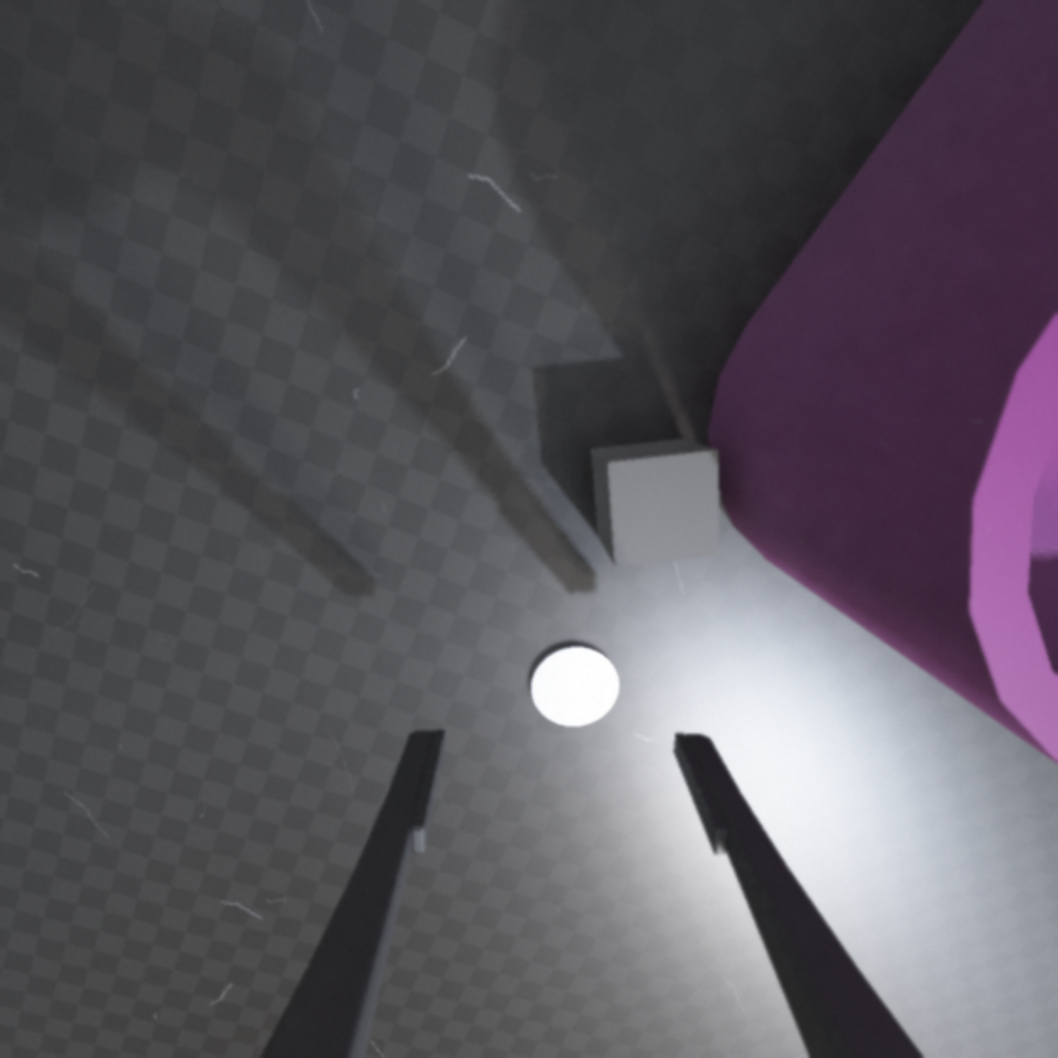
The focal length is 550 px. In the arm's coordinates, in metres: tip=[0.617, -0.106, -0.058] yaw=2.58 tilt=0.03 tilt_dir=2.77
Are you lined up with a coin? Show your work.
Coin: pixel (575, 684)
Going straight down, the gripper lands at: (550, 672)
Offset right in the image: about 0.007 m
Offset up in the image: about -0.004 m
Image right, in the arm's axes = (cos(yaw), sin(yaw)) = (cos(2.58), sin(2.58)) = (-0.846, 0.533)
Image up, in the arm's axes = (-sin(yaw), cos(yaw)) = (-0.533, -0.846)
Move = offset right * image right + offset up * image up = 0.007 * (-0.846, 0.533) + (-0.004) * (-0.533, -0.846) = (-0.004, 0.007) m
Goal = tip + move = (0.617, -0.106) + (-0.004, 0.007) = (0.613, -0.099) m
Length of the move = sqrt((-0.004)^2 + 0.007^2) = 0.008 m
Lined up (within 0.02 m)? 0.008 < 0.02, so yes
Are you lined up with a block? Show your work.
Block: pixel (656, 501)
Going straight down, the gripper lands at: (550, 672)
Offset right in the image: about 0.021 m
Offset up in the image: about 0.057 m
Image right, in the arm's axes = (cos(yaw), sin(yaw)) = (cos(2.58), sin(2.58)) = (-0.846, 0.533)
Image up, in the arm's axes = (-sin(yaw), cos(yaw)) = (-0.533, -0.846)
Move = offset right * image right + offset up * image up = 0.021 * (-0.846, 0.533) + 0.057 * (-0.533, -0.846) = (-0.048, -0.037) m
Goal = tip + move = (0.617, -0.106) + (-0.048, -0.037) = (0.569, -0.143) m
Length of the move = sqrt((-0.048)^2 + (-0.037)^2) = 0.061 m
Lined up (within 0.02 m)? 0.061 >= 0.02, so no
